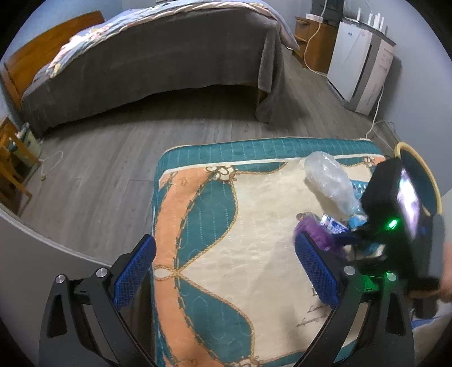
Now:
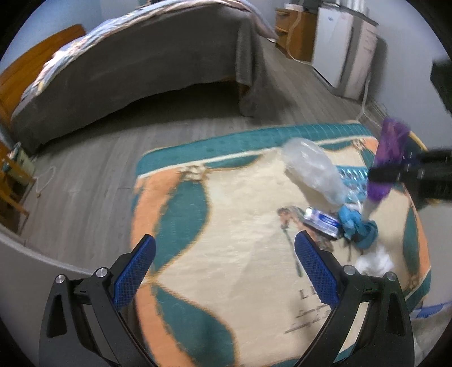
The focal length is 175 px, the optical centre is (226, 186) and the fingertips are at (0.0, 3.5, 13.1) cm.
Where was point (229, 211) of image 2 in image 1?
[254, 212]
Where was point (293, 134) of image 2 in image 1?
[313, 147]
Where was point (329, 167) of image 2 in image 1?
[345, 181]
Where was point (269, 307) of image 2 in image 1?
[285, 302]
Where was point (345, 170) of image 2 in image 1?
[356, 184]
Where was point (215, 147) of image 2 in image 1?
[242, 151]
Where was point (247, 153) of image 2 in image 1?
[272, 160]
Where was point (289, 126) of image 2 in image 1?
[309, 138]
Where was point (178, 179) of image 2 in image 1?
[206, 178]
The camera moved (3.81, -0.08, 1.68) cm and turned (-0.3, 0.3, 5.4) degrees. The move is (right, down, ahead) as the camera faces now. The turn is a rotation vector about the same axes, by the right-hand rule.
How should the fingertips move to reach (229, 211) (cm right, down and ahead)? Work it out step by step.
In image 1: (254, 212)
Lens distortion: small
Without the rotation = (254, 212) rotated by (0.3, -0.3, -5.4) degrees = (255, 208)
Parallax in x = 255 - 229 = 26 px
Pixels from centre = 255 - 226 = 29 px
Depth = (focal length * move right - pixels from centre * move ahead) / parallax = (175 * 3.81 - 29 * 1.68) / 26 = (666.75 - 48.72) / 26 = 618.03 / 26 = 23.8 cm
Right of the camera = (x - centre x) * depth / focal length = (229 - 226) * 23.8 / 175 = 0.4 cm
Down from the camera = (y - centre y) * depth / focal length = (211 - 186) * 23.8 / 175 = 3.4 cm
From the fingertips = (right, down, depth) - fingertips = (0.4, 3.4, 23.8) - (0.0, 3.5, 13.1) = (0.4, -0.1, 10.7) cm
Between the fingers? no
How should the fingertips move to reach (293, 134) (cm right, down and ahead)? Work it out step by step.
In image 1: (313, 147)
Lens distortion: too large to triangulate
Depth ~ 28.1 cm
Right of the camera ~ 11.7 cm
Down from the camera ~ -9.1 cm
From the fingertips = (right, down, depth) - fingertips = (11.7, -9.1, 28.1) - (0.0, 3.5, 13.1) = (11.7, -12.6, 15.0) cm
Between the fingers? no
